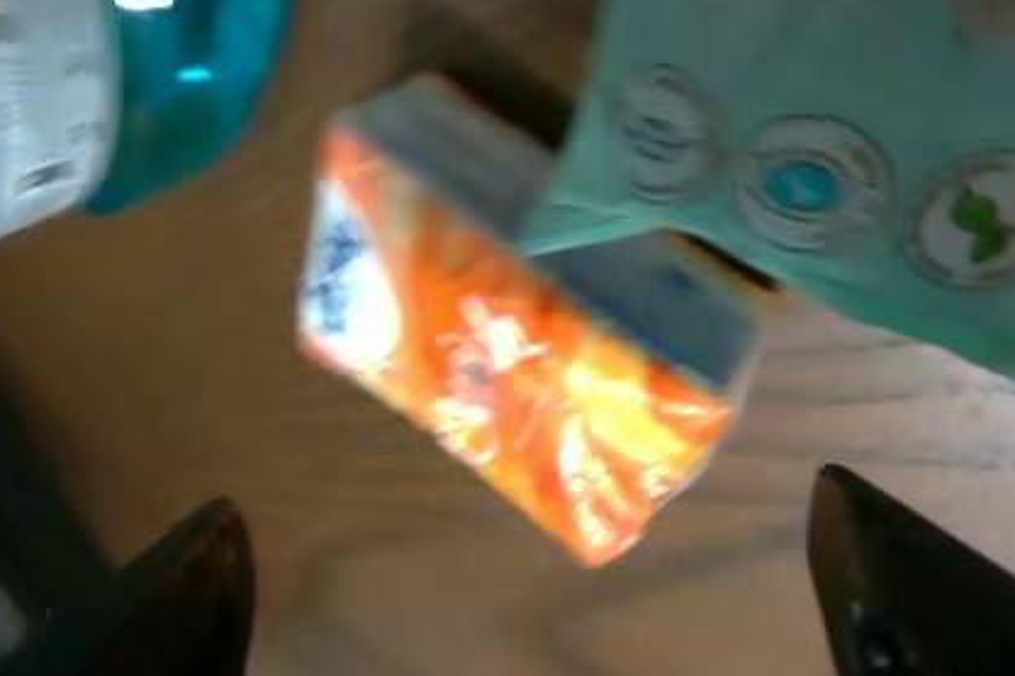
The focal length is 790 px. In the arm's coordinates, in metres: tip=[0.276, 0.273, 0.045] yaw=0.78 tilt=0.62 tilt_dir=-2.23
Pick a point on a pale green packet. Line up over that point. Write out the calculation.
Pale green packet: pixel (904, 74)
Going straight down, the gripper lands at: (615, 432)
Error right in the picture ≈ 0.027 m
Error up in the picture ≈ 0.059 m
Picture right, in the arm's axes = (cos(yaw), sin(yaw)) = (cos(0.78), sin(0.78)) = (0.711, 0.703)
Picture up, in the arm's axes = (-sin(yaw), cos(yaw)) = (-0.703, 0.711)
Move = error right * picture right + error up * picture up = 0.027 * (0.711, 0.703) + 0.059 * (-0.703, 0.711) = (-0.022, 0.061) m
New position = tip + move = (0.276, 0.273) + (-0.022, 0.061) = (0.254, 0.334) m
Distance to move = sqrt((-0.022)^2 + 0.061^2) = 0.065 m
Lined up already (within 0.02 m)? 0.065 >= 0.02, so no
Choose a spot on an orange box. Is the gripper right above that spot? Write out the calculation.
Orange box: pixel (526, 339)
Going straight down, the gripper lands at: (615, 432)
Error right in the picture ≈ -0.014 m
Error up in the picture ≈ 0.011 m
Picture right, in the arm's axes = (cos(yaw), sin(yaw)) = (cos(0.78), sin(0.78)) = (0.711, 0.703)
Picture up, in the arm's axes = (-sin(yaw), cos(yaw)) = (-0.703, 0.711)
Move = error right * picture right + error up * picture up = -0.014 * (0.711, 0.703) + 0.011 * (-0.703, 0.711) = (-0.018, -0.002) m
New position = tip + move = (0.276, 0.273) + (-0.018, -0.002) = (0.258, 0.271) m
Distance to move = sqrt((-0.018)^2 + (-0.002)^2) = 0.018 m
Lined up (within 0.02 m)? 0.018 < 0.02, so yes
